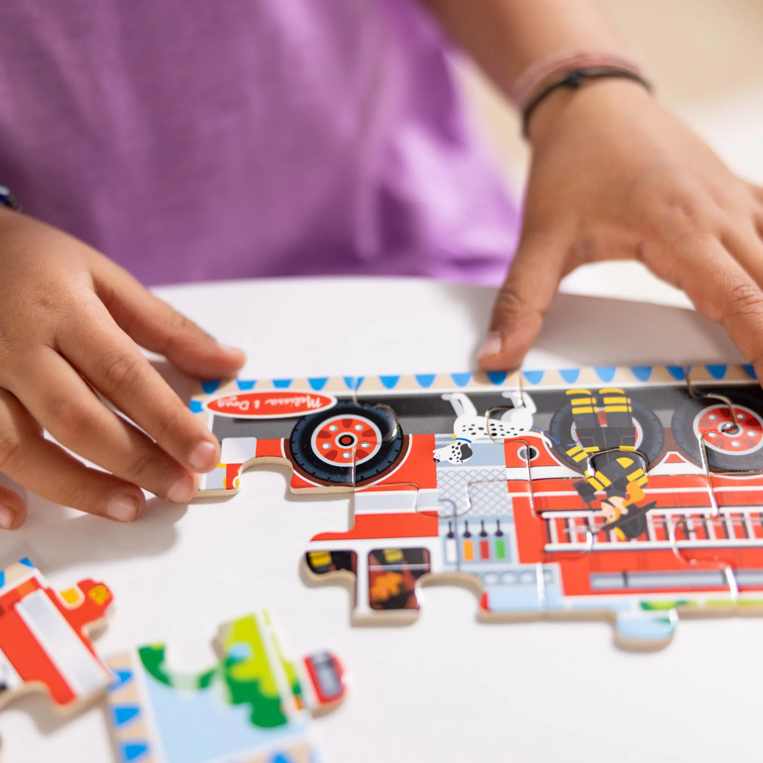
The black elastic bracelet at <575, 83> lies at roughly 0.41 metres from the camera.
